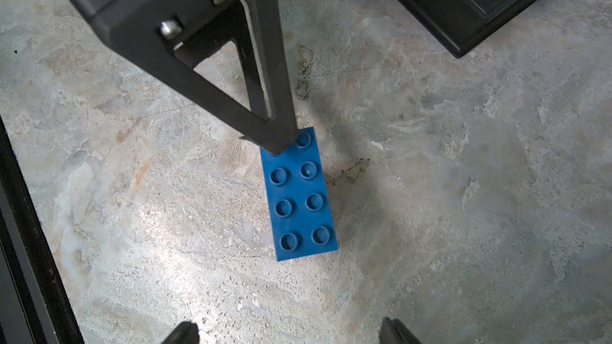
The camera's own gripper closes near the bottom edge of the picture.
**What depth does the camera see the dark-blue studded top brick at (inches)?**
5.8

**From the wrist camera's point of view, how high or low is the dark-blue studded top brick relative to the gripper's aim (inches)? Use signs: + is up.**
+0.7

